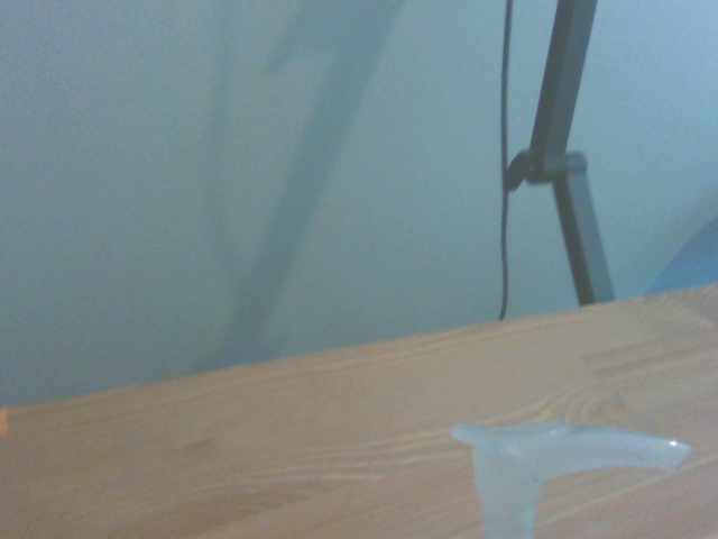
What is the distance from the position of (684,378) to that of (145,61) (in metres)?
0.460

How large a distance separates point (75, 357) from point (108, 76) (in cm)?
27.2

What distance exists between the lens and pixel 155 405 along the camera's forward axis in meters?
0.351

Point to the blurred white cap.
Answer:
[539, 460]

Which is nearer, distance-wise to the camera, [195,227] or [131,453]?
[131,453]

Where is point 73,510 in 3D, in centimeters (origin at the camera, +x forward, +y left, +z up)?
(29.3, 12.0, -10.0)

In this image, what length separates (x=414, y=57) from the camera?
0.639 m

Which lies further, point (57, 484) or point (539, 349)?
point (539, 349)

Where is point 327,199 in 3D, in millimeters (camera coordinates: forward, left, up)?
(689, 29, 80)

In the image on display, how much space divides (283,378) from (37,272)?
0.312 m

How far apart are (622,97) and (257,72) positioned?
44.0 centimetres

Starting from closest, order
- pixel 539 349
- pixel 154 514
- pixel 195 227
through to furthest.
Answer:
1. pixel 154 514
2. pixel 539 349
3. pixel 195 227

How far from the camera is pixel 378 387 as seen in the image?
0.391 meters

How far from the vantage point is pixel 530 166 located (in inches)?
22.56

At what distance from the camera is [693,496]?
372 millimetres

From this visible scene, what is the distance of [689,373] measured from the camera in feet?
1.545

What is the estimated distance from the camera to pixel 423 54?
641 mm

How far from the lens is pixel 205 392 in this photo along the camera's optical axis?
365 millimetres
